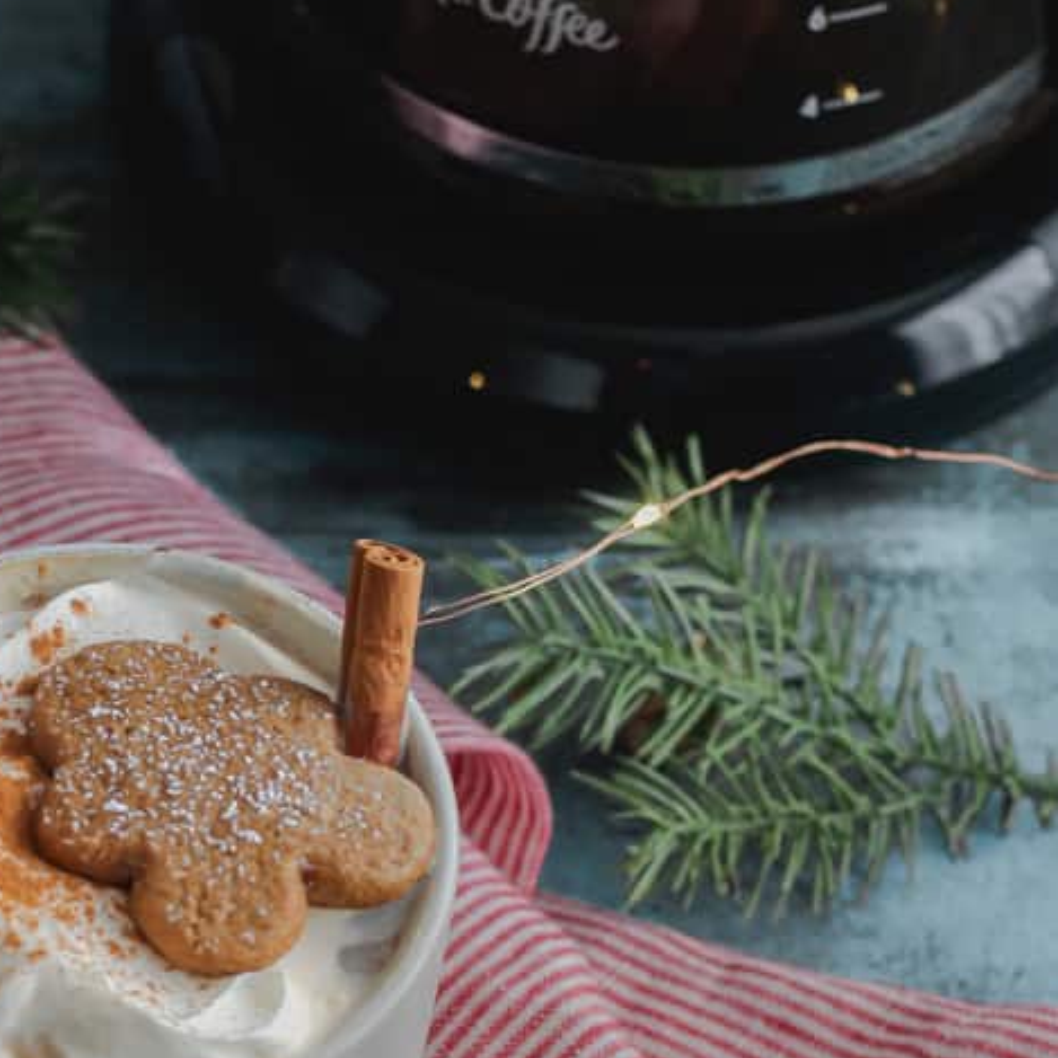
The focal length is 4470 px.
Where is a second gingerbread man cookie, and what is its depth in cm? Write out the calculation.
Pixel: (215, 799)
Edge pixels: (34, 716), (404, 889)
Size in pixels = √((404 - 34)² + (889 - 716)²) = 408 px
True size ≈ 5.3 cm
Depth = focal length × true size / size in pixels = 4470 × 5.3 / 408 = 58.1 cm
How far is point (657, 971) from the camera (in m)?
0.694
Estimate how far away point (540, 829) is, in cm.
70.9
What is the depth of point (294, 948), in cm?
57.6
